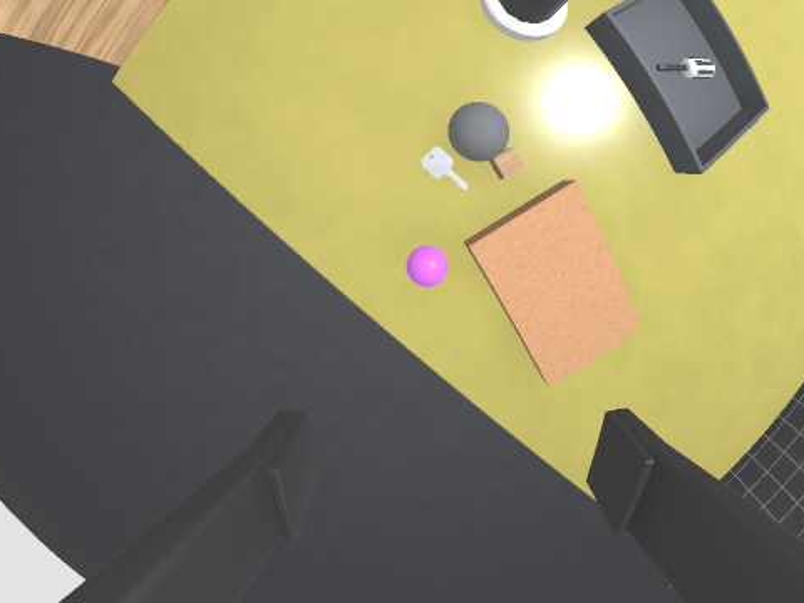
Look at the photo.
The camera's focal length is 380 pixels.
Question: How far apart are the jaw tips and the box near [555, 280]?
Answer: about 31.1 centimetres

Question: How far apart are the jaw tips and the block near [506, 163]?
Answer: about 31.3 centimetres

Question: How far apart are the jaw tips and the ball near [478, 131]?
Answer: about 28.3 centimetres

